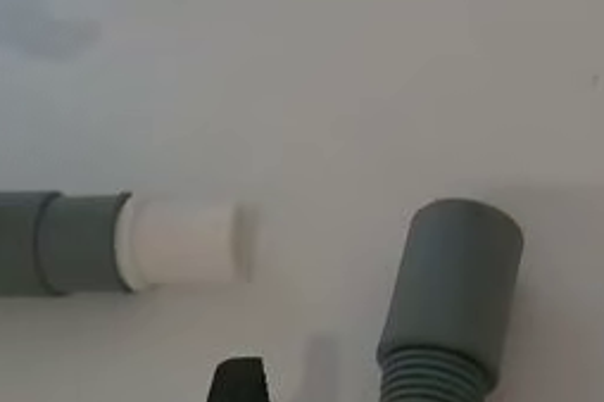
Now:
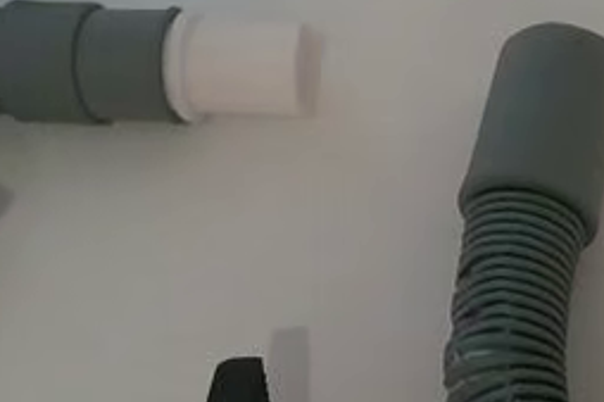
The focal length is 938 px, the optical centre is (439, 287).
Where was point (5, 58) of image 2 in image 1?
out of view
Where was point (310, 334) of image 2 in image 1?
out of view
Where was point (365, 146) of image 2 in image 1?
[297, 306]
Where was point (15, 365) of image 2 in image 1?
out of view
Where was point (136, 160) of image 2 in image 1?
[91, 324]
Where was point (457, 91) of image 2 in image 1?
[378, 254]
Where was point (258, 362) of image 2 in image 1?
on the gripper
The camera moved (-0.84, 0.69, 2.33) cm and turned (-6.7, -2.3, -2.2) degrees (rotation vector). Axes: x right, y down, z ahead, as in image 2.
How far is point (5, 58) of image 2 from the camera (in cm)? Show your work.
In image 1: out of view, so can't triangulate
Depth ≈ 18.1 cm
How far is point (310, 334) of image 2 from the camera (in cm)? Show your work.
In image 1: out of view, so can't triangulate
Depth ≈ 17.9 cm
